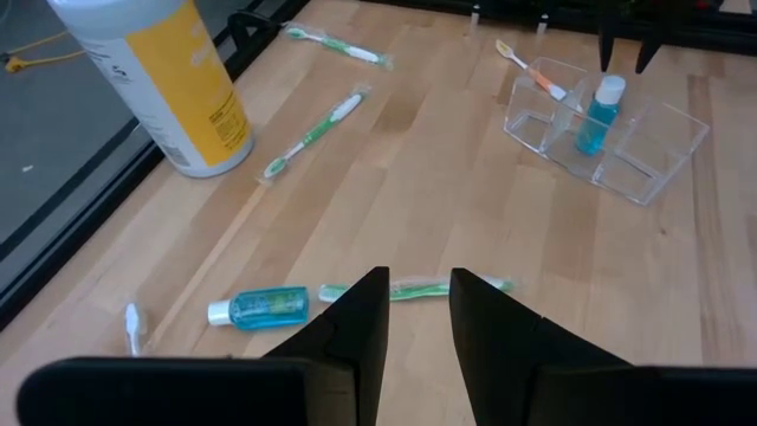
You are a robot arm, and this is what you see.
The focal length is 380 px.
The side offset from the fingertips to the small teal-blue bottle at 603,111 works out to 226 mm to the right.
